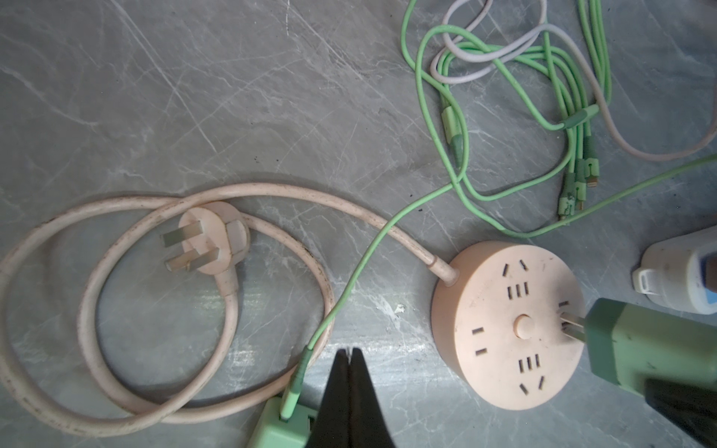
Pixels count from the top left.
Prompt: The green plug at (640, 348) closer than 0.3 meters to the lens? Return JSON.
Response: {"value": true}

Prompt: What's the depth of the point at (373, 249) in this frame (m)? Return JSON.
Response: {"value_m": 0.159}

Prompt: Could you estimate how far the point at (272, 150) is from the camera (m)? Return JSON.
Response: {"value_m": 0.164}

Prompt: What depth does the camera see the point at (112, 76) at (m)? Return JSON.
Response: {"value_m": 0.148}

